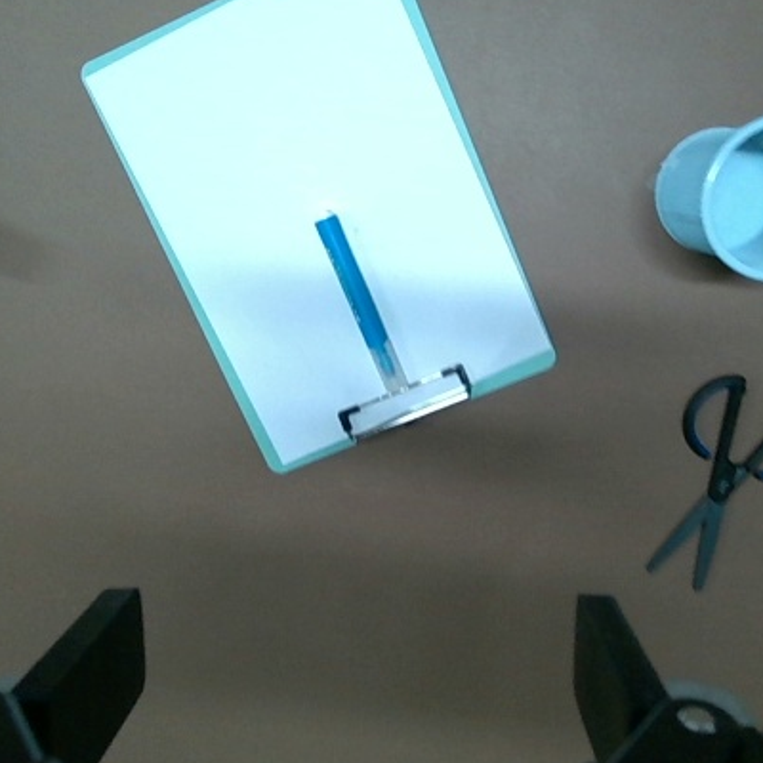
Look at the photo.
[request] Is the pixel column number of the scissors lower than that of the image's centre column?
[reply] No
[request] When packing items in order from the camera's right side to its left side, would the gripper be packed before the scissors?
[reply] No
